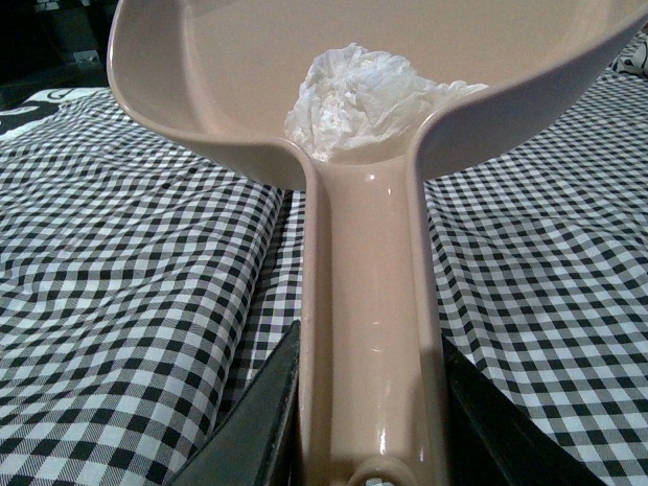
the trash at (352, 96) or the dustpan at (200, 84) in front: the trash
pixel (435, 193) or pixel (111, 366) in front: pixel (111, 366)
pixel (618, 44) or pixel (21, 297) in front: pixel (618, 44)
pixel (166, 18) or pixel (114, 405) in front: pixel (166, 18)
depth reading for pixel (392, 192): 10.8 centimeters
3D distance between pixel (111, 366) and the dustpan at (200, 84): 19.6 centimeters
